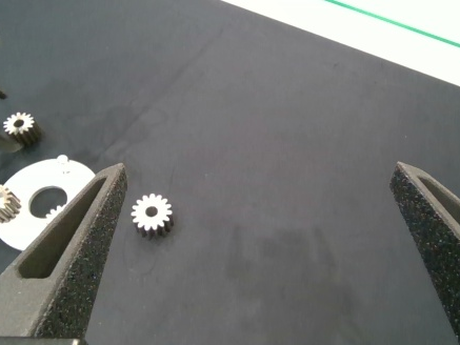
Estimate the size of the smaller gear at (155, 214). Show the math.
Real size: about 4.8 cm
Opposite edges: (133, 217), (172, 212)
Size in pixels = sqrt((172 - 133)^2 + (217 - 212)^2) = 39 px
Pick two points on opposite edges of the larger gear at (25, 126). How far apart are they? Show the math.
Real size: about 3.8 cm
Opposite edges: (13, 138), (33, 119)
Size in pixels = sqrt((33 - 13)^2 + (138 - 119)^2) = 28 px
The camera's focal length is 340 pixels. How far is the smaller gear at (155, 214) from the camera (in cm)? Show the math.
Depth = focal length * real size / size in pixels = 340 * 4.8 / 39 = 41.8 cm
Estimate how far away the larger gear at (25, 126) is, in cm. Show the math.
Depth = focal length * real size / size in pixels = 340 * 3.8 / 28 = 46.1 cm
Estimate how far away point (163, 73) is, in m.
0.605
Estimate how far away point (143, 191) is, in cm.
48.0
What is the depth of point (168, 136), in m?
0.533
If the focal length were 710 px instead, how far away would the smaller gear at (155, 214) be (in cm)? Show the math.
Depth = focal length * real size / size in pixels = 710 * 4.8 / 39 = 87.4 cm
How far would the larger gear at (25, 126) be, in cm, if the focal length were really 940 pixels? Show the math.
Depth = focal length * real size / size in pixels = 940 * 3.8 / 28 = 127.6 cm
